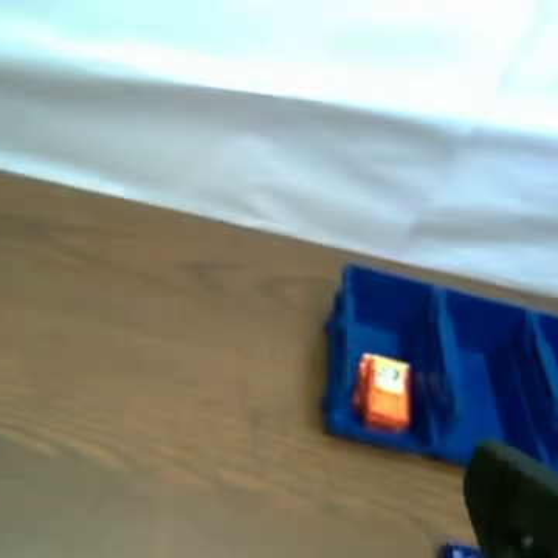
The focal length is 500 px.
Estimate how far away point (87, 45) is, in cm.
52.9
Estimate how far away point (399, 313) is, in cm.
54.4
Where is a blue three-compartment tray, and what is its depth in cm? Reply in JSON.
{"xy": [530, 380], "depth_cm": 47.4}
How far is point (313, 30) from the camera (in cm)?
47.9
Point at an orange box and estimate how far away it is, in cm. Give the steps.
Location: (380, 392)
Edge pixels: (382, 357), (382, 427)
Span in pixels = 427 - 357 = 70 px
Real span ~ 6.5 cm
Depth = focal length * real span / span in pixels = 500 * 6.5 / 70 = 46.4 cm
